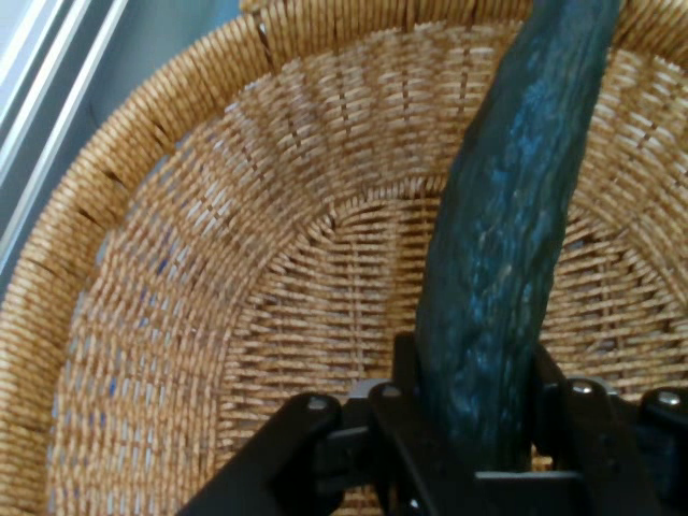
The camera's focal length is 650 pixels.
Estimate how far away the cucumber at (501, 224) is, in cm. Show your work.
Physical size: about 3.0 cm
Edge pixels: (438, 211), (564, 237)
Apparent size = sqrt((564 - 438)^2 + (237 - 211)^2) = 129 px
Distance = focal length * physical size / apparent size = 650 * 3.0 / 129 = 15.1 cm
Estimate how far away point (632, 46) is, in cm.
20.8
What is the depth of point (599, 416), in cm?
12.1
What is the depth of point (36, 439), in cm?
18.9
